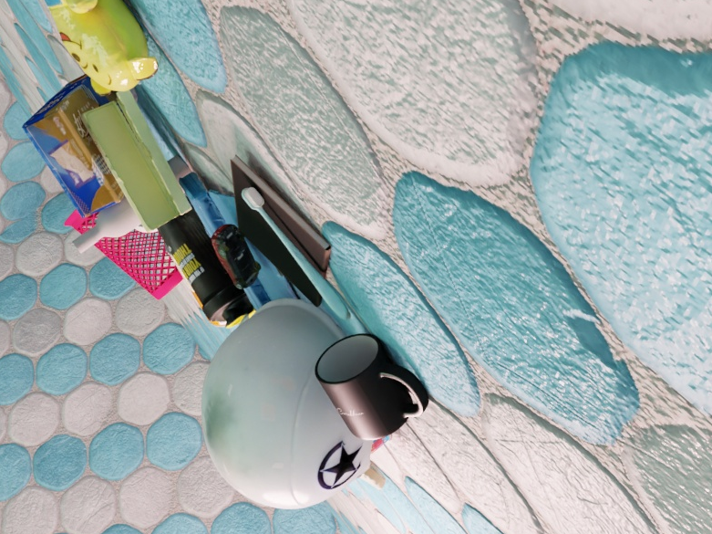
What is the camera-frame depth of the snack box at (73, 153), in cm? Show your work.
Opposite edges: (54, 95), (122, 199)
True span across the line of sight ~ 18.1 cm
Apparent span = sqrt((122 - 54)**2 + (199 - 95)**2) = 124 px
Focal length ~ 840 px
Depth = focal length * true span / apparent span = 840 * 18.1 / 124 = 122.6 cm
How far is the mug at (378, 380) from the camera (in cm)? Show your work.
Opposite edges: (342, 338), (400, 427)
True span across the line of sight ~ 11.5 cm
Apparent span = sqrt((400 - 342)**2 + (427 - 338)**2) = 106 px
Depth = focal length * true span / apparent span = 840 * 11.5 / 106 = 91.1 cm
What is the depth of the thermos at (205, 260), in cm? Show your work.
Opposite edges: (174, 218), (237, 322)
True span across the line of sight ~ 19.4 cm
Apparent span = sqrt((237 - 174)**2 + (322 - 218)**2) = 122 px
Depth = focal length * true span / apparent span = 840 * 19.4 / 122 = 133.6 cm
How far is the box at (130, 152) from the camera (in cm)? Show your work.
Opposite edges: (104, 103), (168, 221)
True span across the line of sight ~ 18.5 cm
Apparent span = sqrt((168 - 104)**2 + (221 - 103)**2) = 134 px
Depth = focal length * true span / apparent span = 840 * 18.5 / 134 = 116.0 cm
